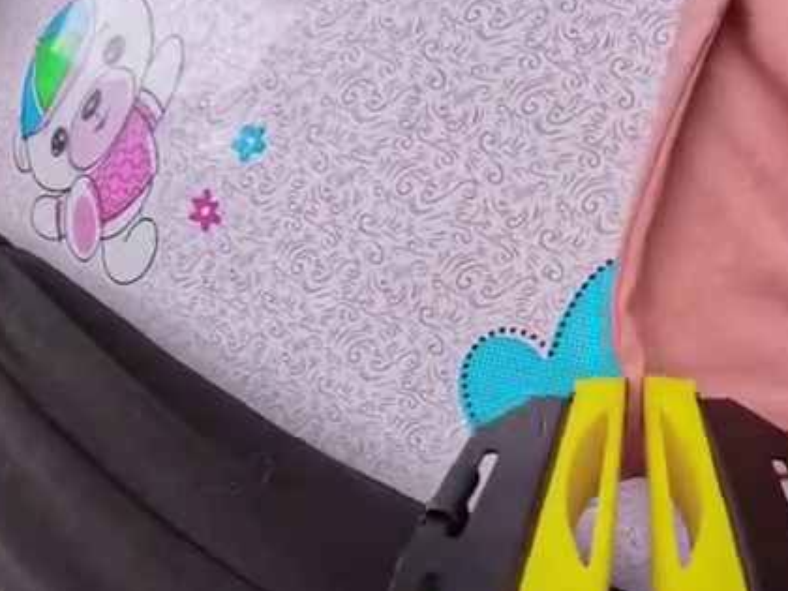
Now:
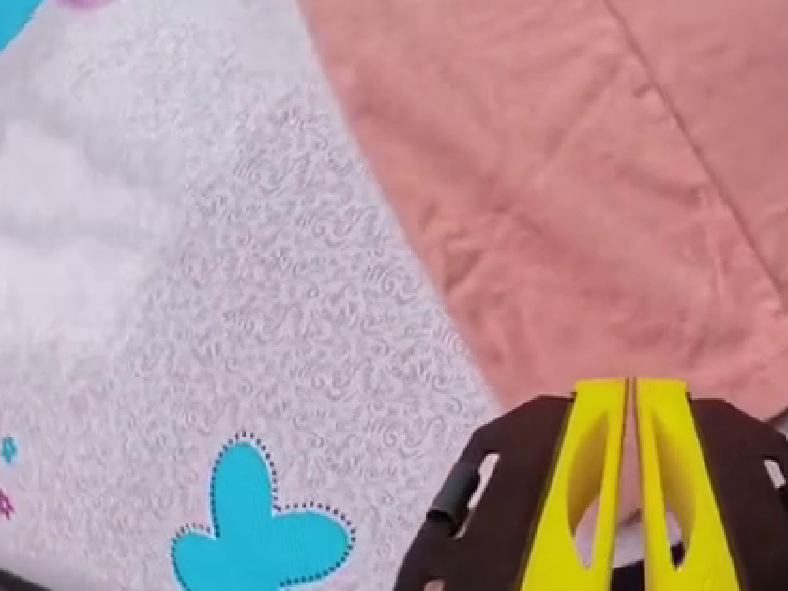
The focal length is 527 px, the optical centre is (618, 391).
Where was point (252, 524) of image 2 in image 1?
[593, 350]
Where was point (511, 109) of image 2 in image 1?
out of view
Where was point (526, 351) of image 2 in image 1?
out of view
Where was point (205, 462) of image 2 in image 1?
[569, 256]
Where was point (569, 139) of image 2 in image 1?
out of view
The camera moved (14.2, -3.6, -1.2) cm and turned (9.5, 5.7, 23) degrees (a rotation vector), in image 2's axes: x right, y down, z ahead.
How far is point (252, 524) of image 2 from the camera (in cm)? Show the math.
In image 1: (593, 350)
Lens distortion: too large to triangulate
Estimated depth ≈ 20.4 cm
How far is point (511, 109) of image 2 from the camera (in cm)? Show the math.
In image 1: out of view, so can't triangulate
Estimated depth ≈ 21.1 cm
